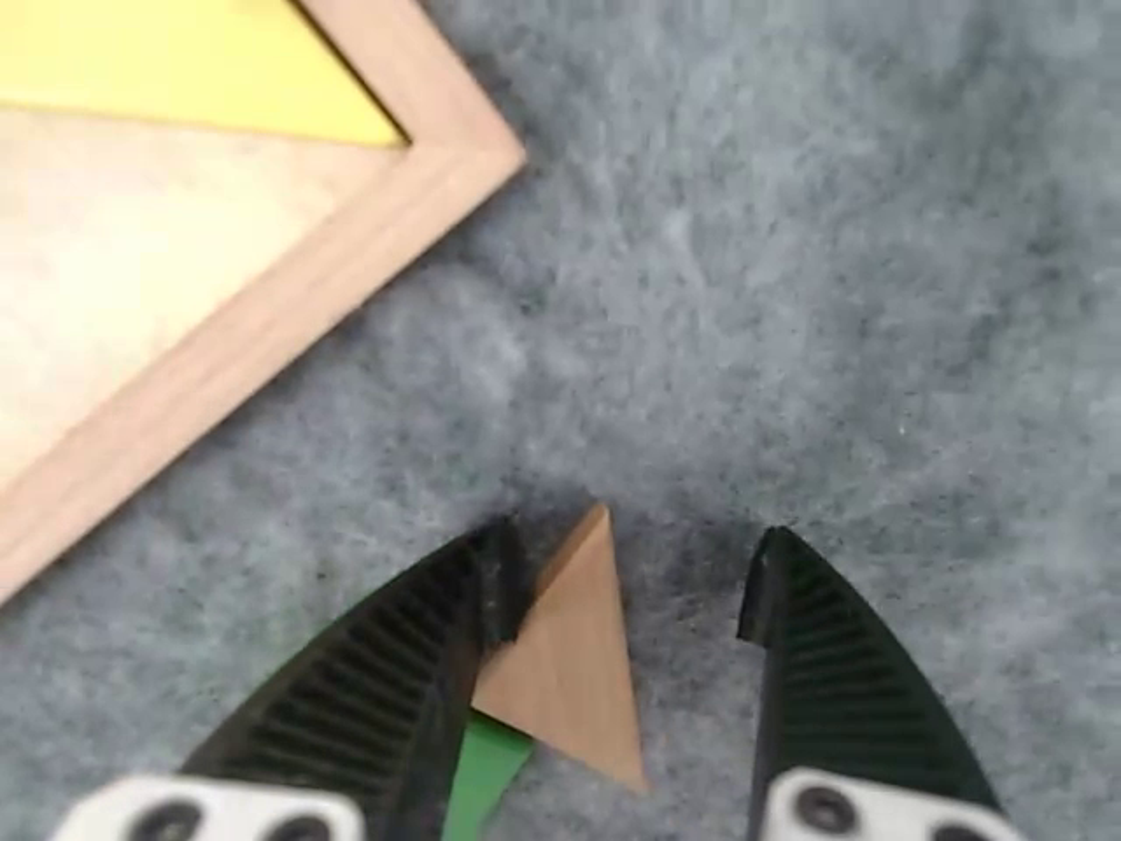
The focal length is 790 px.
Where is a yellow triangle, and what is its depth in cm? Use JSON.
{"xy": [247, 65], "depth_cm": 9.4}
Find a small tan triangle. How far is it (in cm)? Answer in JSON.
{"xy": [557, 684], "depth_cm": 12.1}
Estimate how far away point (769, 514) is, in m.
0.12
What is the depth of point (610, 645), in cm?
12.2
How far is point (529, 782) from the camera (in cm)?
13.2
